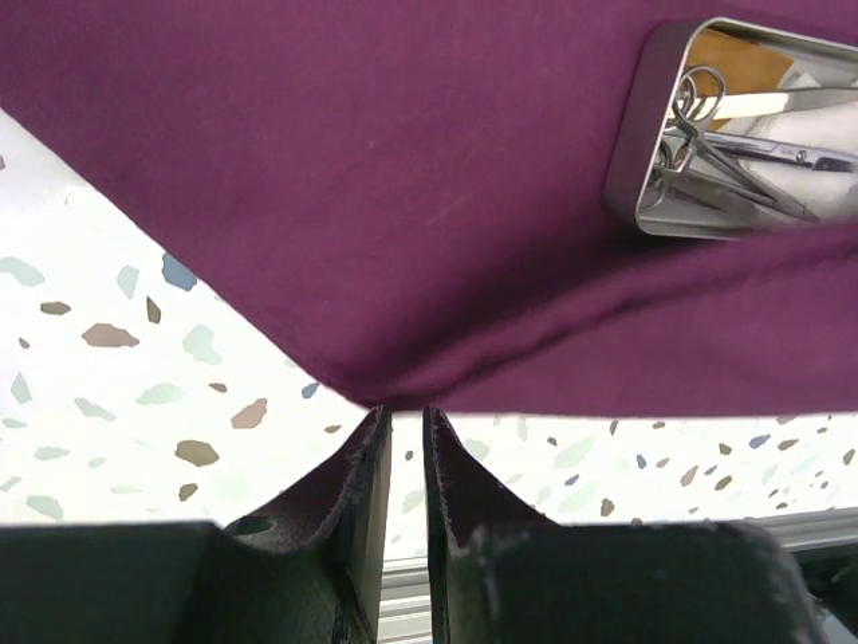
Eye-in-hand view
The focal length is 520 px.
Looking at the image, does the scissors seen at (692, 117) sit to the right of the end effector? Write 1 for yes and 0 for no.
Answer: 1
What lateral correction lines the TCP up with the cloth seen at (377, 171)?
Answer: 0.016m left.
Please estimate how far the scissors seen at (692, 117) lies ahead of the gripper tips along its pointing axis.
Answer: Around 0.150m.
